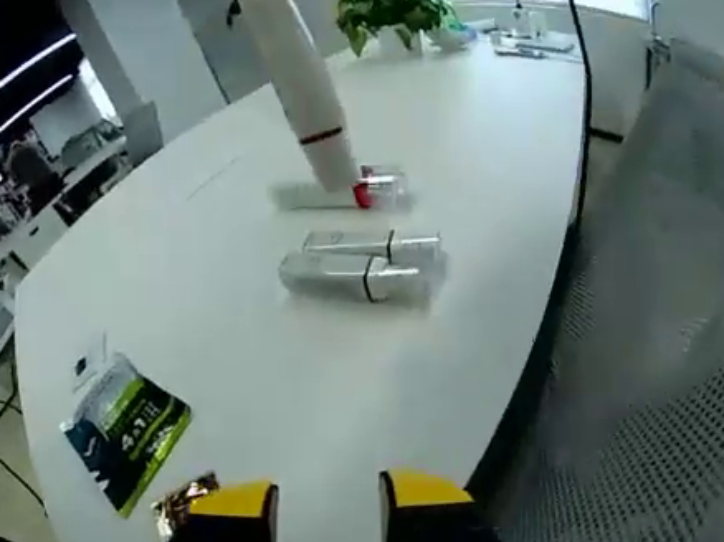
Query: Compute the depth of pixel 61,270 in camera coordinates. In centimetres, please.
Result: ~56.6 centimetres
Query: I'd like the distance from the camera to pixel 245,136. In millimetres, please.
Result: ~739 millimetres
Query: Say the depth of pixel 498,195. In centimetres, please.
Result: ~35.0 centimetres
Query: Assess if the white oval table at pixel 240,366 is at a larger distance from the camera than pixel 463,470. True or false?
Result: true
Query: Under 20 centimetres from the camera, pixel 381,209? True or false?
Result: false
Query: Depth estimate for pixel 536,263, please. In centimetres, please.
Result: ~27.3 centimetres
